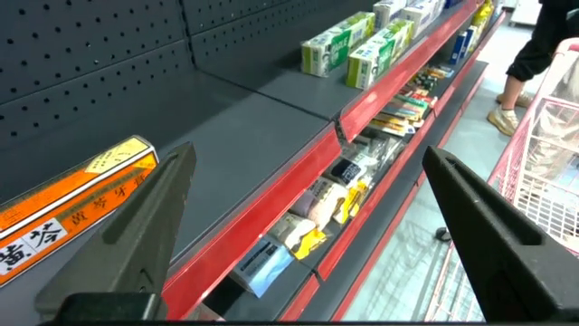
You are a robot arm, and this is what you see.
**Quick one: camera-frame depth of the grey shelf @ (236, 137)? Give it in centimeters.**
39 cm

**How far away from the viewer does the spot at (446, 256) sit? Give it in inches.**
50 in

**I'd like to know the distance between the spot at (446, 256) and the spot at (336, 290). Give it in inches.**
22 in

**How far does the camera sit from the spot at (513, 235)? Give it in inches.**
3 in

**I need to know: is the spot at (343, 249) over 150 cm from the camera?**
no

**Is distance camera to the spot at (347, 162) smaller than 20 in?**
no

